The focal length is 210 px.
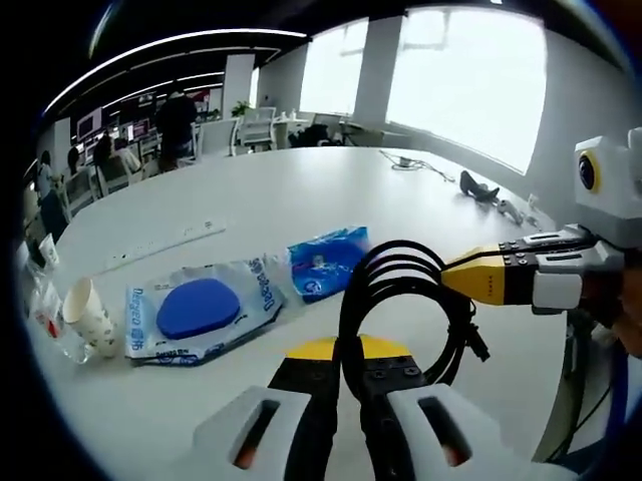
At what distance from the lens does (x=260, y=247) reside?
1.047 feet

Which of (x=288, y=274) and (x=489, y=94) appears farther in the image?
(x=489, y=94)

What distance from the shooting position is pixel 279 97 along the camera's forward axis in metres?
4.10

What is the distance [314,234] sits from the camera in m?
0.36

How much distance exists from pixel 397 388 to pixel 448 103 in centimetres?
242.9

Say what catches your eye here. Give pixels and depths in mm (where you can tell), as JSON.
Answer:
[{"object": "blue packet", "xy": [326, 261], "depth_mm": 291}, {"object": "clear crinkled pouch", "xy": [196, 311]}, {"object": "tapered paper cup", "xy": [88, 316]}, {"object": "white table", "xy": [301, 190], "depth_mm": 515}]

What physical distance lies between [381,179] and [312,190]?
0.869 feet

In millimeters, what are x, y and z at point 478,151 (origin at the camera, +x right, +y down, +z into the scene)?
(1303, -904, 1561)

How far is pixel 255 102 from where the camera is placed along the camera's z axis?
4.60 metres

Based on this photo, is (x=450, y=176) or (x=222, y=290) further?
(x=450, y=176)

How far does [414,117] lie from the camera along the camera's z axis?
1.99 m

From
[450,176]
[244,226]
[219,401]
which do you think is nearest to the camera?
[219,401]

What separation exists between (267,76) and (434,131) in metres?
5.34

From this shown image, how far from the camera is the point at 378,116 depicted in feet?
7.74

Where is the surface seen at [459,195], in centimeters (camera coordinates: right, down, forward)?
(43.8, -19.0, 68.6)

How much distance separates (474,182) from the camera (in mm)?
715

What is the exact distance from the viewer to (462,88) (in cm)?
140.9

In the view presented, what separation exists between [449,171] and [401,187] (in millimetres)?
624
